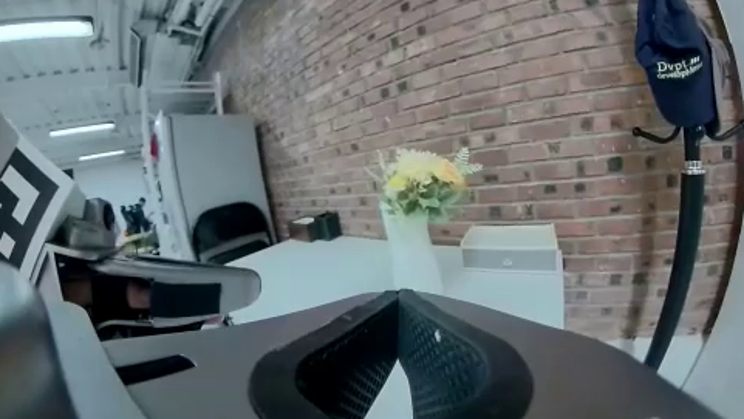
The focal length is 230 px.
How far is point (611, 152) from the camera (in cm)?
49.1
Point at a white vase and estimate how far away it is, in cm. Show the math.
Location: (413, 258)
Endpoints: (391, 253), (432, 247)
Size in the image = sqrt((432 - 391)^2 + (253 - 247)^2) = 41 px
Real size ≈ 7.4 cm
Distance from the camera = focal length * real size / size in the image = 230 * 7.4 / 41 = 41.5 cm
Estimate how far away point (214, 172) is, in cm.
107.5
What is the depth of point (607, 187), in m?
0.510
